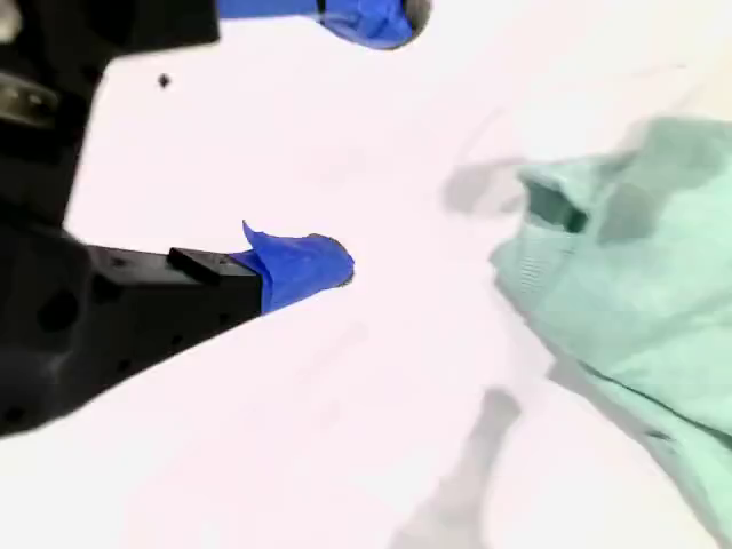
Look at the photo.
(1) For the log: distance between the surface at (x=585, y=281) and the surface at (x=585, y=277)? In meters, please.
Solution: Roughly 0.002 m.
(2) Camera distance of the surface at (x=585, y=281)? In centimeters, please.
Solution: Somewhere near 19.0 cm.
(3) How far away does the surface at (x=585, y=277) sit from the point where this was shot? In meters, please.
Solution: About 0.190 m from the camera.
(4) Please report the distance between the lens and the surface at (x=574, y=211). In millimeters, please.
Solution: Estimated at 204 mm.
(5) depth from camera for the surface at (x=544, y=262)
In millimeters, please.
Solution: The surface at (x=544, y=262) sits about 199 mm away.
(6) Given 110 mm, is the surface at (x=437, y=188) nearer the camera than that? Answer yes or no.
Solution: No
